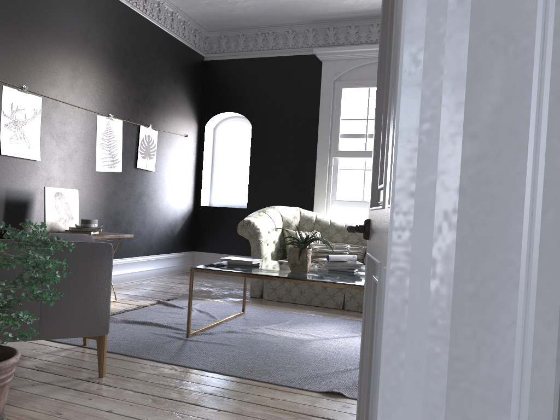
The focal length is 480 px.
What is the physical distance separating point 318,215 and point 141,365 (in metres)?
3.92

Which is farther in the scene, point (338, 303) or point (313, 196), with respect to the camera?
point (313, 196)

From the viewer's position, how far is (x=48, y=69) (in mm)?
5005

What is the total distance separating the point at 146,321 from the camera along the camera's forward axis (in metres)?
4.19

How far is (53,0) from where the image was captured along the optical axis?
500cm

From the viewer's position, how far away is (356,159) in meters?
7.06

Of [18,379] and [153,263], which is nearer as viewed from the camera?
[18,379]

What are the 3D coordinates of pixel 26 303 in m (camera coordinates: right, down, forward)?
(-1.38, 0.45, 2.63)

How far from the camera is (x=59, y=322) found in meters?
2.71

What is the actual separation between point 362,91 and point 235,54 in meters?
2.19

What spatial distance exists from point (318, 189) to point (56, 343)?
175 inches

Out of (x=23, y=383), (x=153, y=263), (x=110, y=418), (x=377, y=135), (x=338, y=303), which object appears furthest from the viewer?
(x=153, y=263)

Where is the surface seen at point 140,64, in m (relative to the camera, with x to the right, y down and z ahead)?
(-1.84, -2.05, 6.41)

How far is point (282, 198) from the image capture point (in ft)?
24.5

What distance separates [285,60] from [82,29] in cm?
310

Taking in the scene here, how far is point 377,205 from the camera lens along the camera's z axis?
165 centimetres

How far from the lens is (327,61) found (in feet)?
23.3

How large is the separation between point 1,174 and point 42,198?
1.74 feet

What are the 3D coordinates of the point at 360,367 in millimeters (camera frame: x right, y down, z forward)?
(294, 543, 1778)

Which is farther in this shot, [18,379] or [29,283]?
[18,379]

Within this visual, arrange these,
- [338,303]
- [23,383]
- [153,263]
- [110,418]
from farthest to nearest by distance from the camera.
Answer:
[153,263], [338,303], [23,383], [110,418]

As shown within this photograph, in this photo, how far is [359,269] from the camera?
4.37m

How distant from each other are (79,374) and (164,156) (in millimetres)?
4569
